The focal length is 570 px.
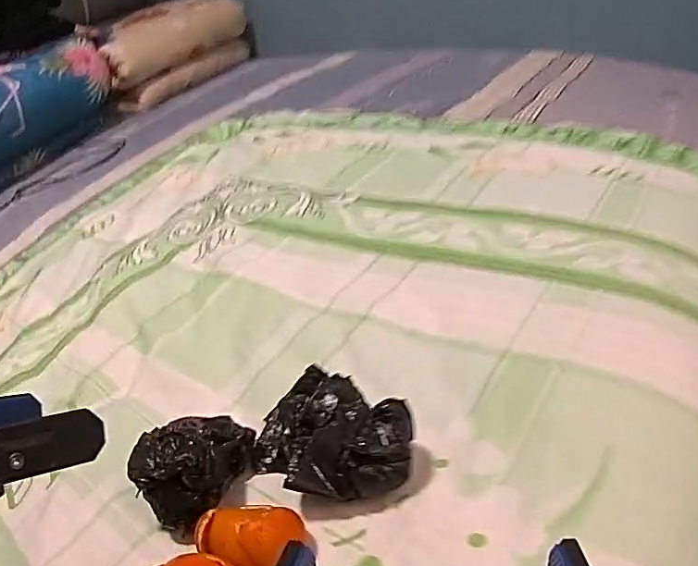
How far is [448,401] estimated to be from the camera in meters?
0.364

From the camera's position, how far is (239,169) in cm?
85.1

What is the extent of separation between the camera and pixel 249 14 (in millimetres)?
2055

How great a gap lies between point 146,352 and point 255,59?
73.39 inches

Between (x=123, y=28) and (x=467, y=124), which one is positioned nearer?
(x=467, y=124)

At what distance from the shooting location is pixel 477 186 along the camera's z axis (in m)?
0.622

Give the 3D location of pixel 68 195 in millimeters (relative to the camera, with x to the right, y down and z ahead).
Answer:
(-620, -219, 1145)

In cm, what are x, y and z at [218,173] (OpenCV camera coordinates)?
(-20.2, -17.4, 86.0)

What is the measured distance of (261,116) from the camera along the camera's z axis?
3.812 feet

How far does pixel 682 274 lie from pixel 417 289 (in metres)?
0.227

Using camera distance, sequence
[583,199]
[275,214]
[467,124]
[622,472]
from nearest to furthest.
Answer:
[622,472] < [583,199] < [275,214] < [467,124]

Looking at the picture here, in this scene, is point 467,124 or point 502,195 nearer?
point 502,195

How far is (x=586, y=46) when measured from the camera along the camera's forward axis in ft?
4.738

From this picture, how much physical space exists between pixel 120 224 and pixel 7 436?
2.223 ft

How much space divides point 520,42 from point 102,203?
4.171 feet

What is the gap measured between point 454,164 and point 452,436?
1.419 feet

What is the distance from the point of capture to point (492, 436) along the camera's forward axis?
0.326 metres

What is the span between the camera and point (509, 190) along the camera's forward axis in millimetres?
595

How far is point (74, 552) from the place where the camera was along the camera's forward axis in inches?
12.23

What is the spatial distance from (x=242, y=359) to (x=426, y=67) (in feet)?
4.018

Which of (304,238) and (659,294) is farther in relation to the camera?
(304,238)

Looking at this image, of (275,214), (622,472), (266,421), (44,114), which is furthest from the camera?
(44,114)

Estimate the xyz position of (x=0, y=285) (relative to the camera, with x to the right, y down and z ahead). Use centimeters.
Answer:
(-53.0, -2.6, 75.0)
